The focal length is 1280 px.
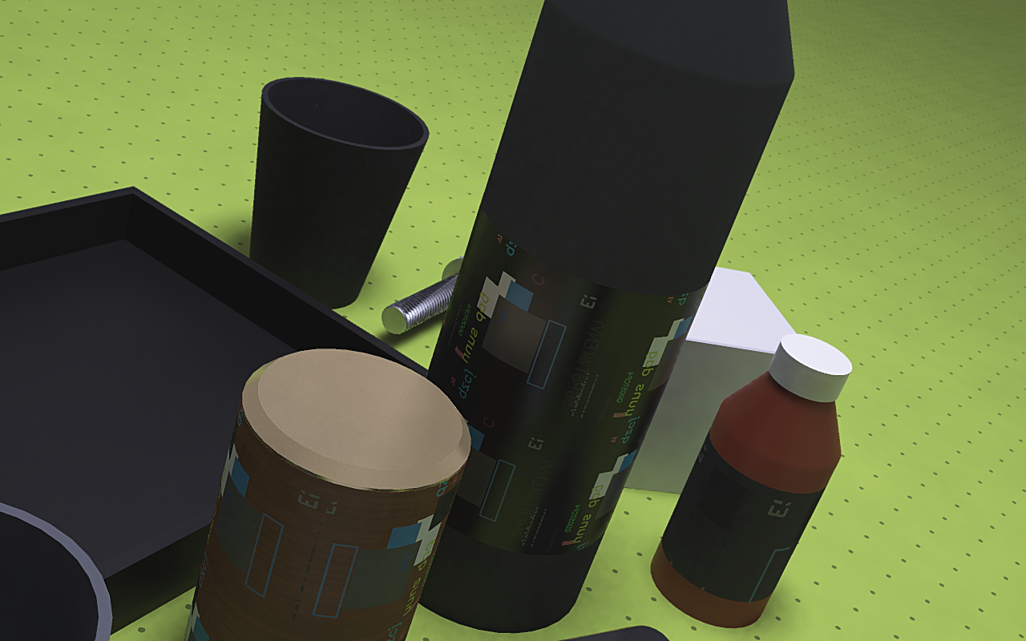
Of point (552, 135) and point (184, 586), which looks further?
point (184, 586)

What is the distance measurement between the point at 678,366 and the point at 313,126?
24.9 centimetres

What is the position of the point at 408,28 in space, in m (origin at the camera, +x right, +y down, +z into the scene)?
(-0.096, -0.269, 1.183)

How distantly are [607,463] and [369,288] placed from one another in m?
0.279

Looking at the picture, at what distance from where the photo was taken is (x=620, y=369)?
447mm

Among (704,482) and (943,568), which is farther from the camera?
(943,568)

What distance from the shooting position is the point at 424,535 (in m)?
0.401

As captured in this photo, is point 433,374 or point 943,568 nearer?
point 433,374

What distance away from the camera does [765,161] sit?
1154 mm

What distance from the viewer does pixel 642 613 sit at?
537 millimetres

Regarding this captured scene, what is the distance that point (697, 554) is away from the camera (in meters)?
0.535

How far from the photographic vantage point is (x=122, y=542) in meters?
0.477

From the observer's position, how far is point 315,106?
691 millimetres

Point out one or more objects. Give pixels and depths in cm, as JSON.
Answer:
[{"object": "can", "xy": [329, 501], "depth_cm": 37.8}, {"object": "bottle", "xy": [754, 487], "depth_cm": 51.3}]

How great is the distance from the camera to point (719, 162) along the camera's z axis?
415 mm

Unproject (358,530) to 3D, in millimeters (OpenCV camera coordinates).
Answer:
(-46, 63, 384)

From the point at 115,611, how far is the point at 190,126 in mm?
469

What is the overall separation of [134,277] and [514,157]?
0.938 feet
